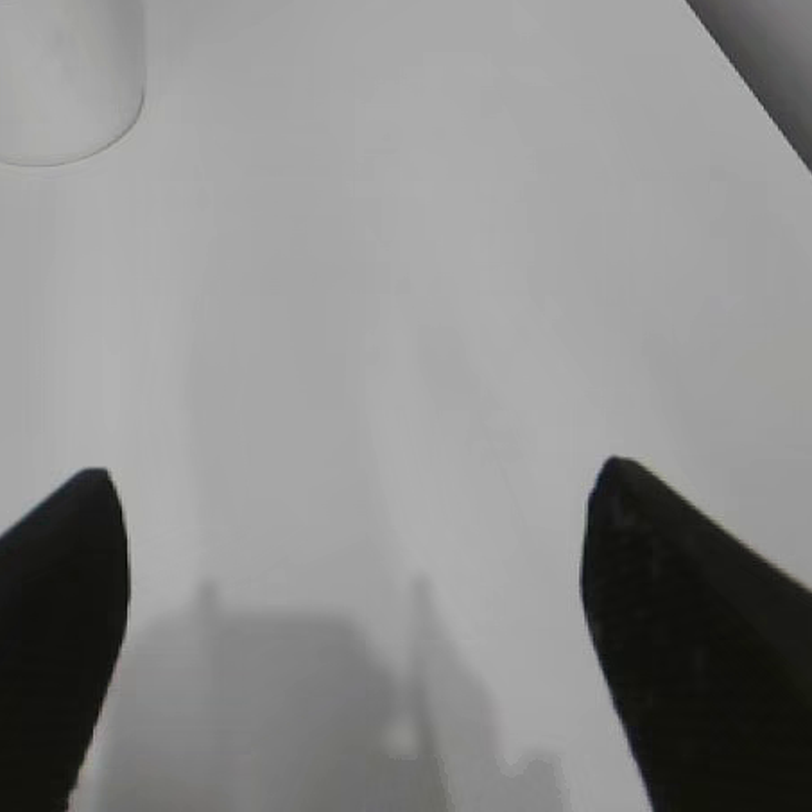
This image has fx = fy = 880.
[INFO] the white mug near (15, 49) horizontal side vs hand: left
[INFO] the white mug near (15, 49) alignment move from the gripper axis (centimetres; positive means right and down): -13.4, -3.5
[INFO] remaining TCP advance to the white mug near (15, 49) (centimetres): 28.1
